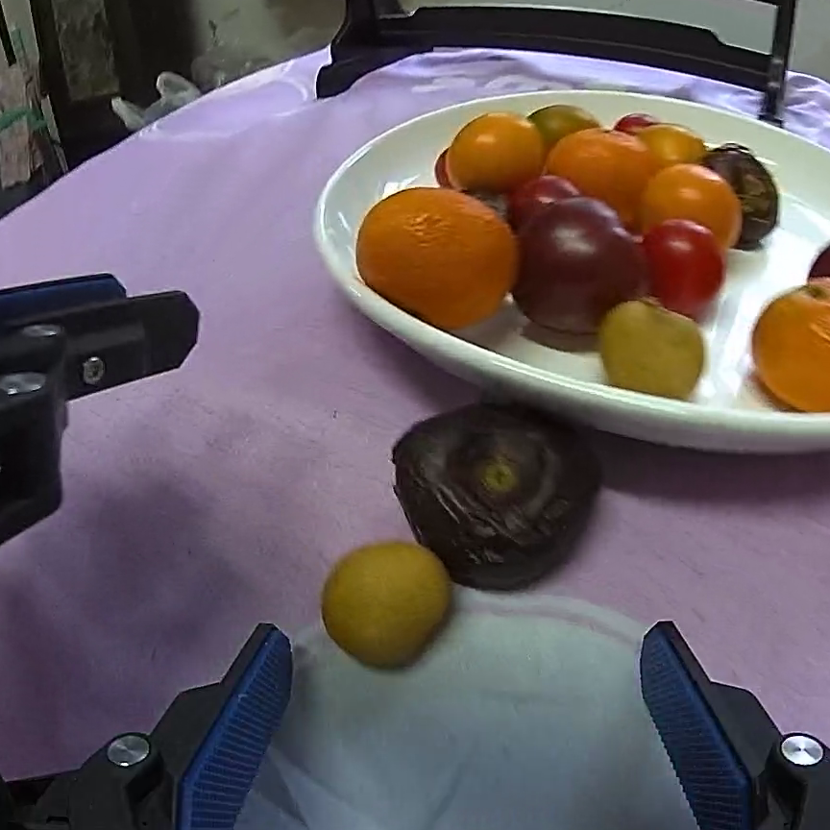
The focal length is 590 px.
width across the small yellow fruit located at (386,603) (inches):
1.1
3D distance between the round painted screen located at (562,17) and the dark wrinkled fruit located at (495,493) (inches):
16.6
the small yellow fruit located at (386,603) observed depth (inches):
4.5
